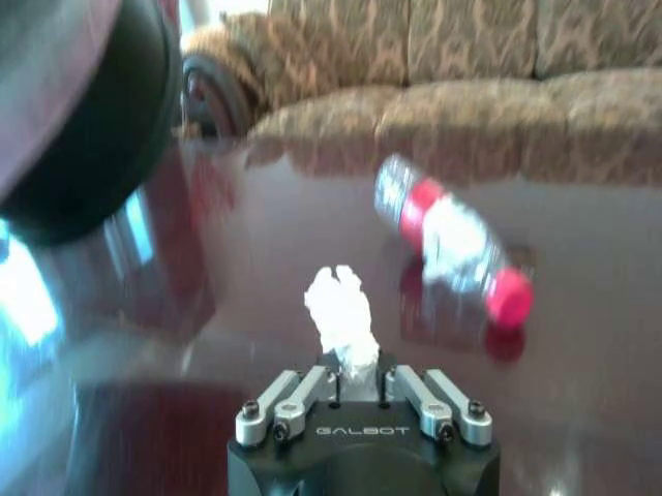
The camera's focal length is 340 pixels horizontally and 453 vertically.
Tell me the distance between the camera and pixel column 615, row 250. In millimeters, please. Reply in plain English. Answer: Its depth is about 350 mm.
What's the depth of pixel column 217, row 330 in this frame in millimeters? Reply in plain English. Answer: 328 mm.
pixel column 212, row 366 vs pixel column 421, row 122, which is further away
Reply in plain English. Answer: Pixel column 421, row 122 lies farther out.
